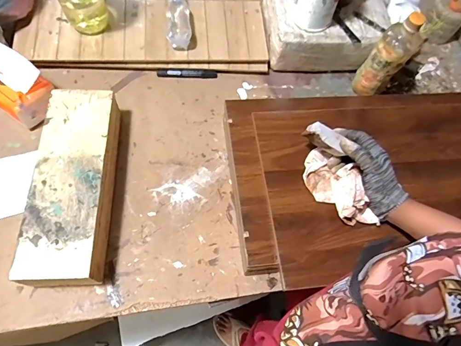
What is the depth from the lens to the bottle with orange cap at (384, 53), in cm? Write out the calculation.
Edge pixels: (425, 16), (354, 92)
True span across the line of sight ~ 21.2 cm
Span in the image = sqrt((425 - 354)**2 + (92 - 16)**2) = 104 px
Focal length ~ 320 px
Depth = focal length * true span / span in the image = 320 * 21.2 / 104 = 65.2 cm
